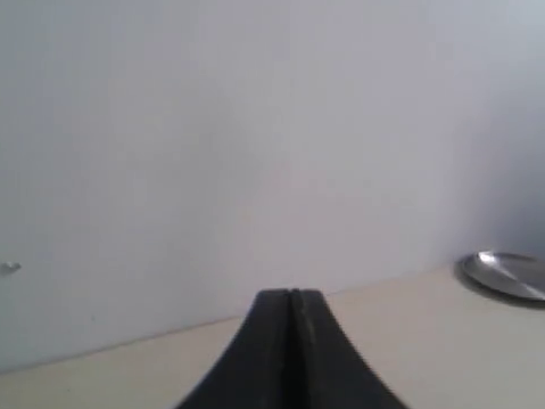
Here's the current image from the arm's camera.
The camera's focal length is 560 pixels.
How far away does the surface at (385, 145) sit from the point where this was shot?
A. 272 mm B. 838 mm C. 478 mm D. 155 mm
B. 838 mm
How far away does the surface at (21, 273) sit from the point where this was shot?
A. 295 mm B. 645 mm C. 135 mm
B. 645 mm
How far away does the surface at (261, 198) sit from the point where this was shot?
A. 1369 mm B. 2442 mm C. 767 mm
C. 767 mm
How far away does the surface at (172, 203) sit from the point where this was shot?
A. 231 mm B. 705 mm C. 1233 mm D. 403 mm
B. 705 mm
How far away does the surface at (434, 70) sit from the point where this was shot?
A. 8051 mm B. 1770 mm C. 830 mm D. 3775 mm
C. 830 mm
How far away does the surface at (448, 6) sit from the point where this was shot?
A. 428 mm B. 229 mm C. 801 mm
C. 801 mm
